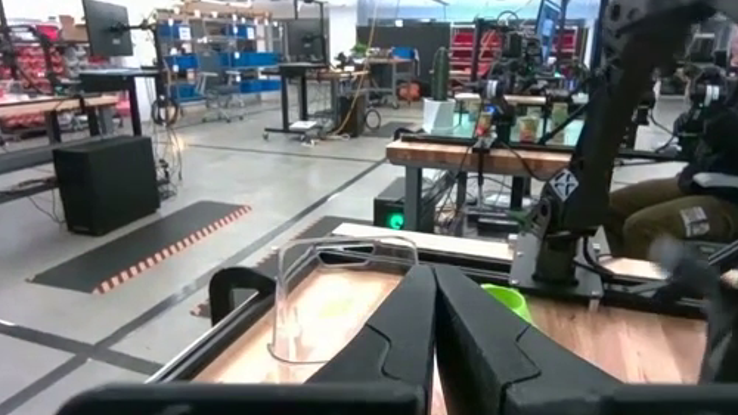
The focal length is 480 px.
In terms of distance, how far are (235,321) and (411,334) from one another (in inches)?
22.60

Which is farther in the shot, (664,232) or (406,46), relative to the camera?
(406,46)

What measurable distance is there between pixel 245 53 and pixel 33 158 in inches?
123.16

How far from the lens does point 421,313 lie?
7.8cm

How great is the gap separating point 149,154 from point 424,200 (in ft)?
7.766

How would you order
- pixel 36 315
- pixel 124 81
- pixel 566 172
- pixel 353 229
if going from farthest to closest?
1. pixel 124 81
2. pixel 36 315
3. pixel 353 229
4. pixel 566 172

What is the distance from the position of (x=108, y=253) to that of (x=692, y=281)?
322.4 cm

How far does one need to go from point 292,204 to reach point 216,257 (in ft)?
3.395

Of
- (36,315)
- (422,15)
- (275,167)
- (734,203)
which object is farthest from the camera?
(422,15)

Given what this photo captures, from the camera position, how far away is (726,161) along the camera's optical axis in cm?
158.5

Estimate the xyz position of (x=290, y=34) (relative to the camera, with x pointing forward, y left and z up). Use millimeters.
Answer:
(5627, 917, 2022)

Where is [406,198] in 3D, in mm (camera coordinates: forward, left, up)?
(1920, -153, 36)

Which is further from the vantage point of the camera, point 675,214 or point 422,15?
point 422,15

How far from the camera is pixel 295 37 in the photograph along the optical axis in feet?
18.463

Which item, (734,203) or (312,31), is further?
(312,31)

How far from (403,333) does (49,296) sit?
9.625 feet

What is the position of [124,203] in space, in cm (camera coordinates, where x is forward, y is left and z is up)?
(338.1, 168.5, 3.1)

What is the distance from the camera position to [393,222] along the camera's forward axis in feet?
7.634

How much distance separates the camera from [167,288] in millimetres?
2550

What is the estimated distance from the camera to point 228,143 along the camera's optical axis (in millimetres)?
5653

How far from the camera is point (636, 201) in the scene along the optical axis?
183.5 centimetres

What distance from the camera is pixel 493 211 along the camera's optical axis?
268.1cm

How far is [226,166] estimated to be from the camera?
4.965 meters
